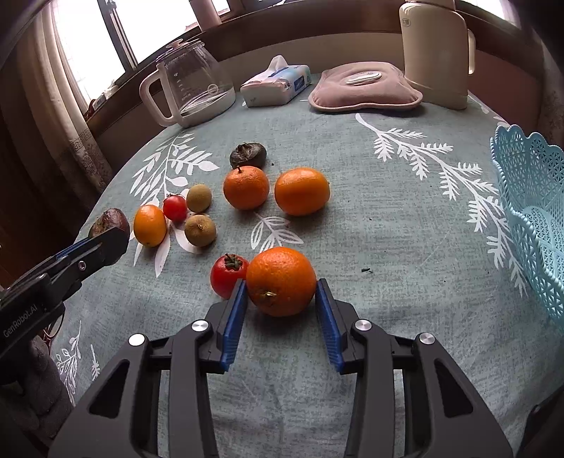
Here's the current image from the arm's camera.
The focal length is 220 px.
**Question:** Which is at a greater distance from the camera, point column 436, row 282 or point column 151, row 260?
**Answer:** Point column 151, row 260

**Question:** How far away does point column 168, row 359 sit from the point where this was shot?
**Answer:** 6cm

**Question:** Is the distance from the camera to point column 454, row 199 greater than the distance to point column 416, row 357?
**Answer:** Yes

